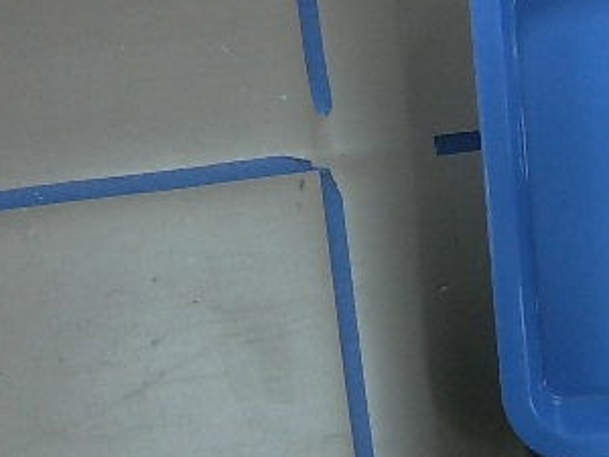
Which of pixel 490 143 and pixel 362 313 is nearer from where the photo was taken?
pixel 490 143

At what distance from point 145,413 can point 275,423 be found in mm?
68

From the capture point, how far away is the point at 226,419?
0.506 m

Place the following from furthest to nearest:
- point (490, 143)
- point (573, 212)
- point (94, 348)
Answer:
point (94, 348) > point (573, 212) > point (490, 143)

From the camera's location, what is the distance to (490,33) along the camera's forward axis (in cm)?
44.1

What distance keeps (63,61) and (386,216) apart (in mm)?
183

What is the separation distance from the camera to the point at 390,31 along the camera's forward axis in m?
0.476

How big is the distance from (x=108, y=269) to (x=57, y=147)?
6.8cm

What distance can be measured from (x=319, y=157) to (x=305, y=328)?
0.089m

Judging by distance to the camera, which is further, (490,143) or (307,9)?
(307,9)

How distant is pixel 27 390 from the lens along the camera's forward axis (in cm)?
51.4

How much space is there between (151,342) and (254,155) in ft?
0.366

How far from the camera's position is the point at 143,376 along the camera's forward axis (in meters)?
0.507

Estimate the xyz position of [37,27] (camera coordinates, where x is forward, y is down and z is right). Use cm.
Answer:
(49.3, -10.3, -13.5)

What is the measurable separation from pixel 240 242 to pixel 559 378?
18.1 cm

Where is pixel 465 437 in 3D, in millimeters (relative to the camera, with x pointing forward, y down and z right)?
(495, 110, 85)

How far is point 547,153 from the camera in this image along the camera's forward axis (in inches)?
18.65

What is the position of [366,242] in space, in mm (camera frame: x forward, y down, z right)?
(489, 7, 32)

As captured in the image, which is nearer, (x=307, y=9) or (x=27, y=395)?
(x=307, y=9)

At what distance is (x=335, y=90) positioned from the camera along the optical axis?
482 millimetres

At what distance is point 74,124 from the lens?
0.497 m

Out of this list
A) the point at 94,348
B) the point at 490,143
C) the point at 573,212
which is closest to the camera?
the point at 490,143

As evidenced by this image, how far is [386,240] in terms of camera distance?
19.20 inches
